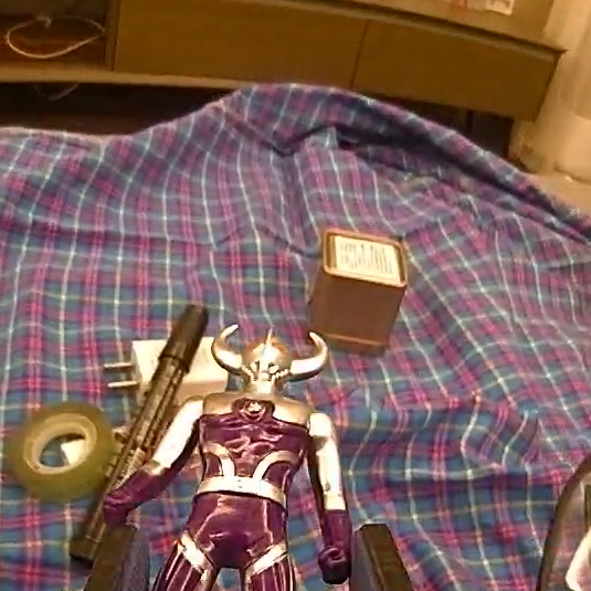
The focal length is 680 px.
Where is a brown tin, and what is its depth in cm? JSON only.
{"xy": [355, 291], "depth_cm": 36.3}
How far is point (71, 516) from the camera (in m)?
0.273
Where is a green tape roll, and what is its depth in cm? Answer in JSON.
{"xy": [60, 451], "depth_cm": 30.1}
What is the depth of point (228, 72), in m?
1.460
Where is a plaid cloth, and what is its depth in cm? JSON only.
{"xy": [473, 410], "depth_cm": 32.1}
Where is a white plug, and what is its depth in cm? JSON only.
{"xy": [148, 366], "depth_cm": 32.3}
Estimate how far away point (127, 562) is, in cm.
10.9
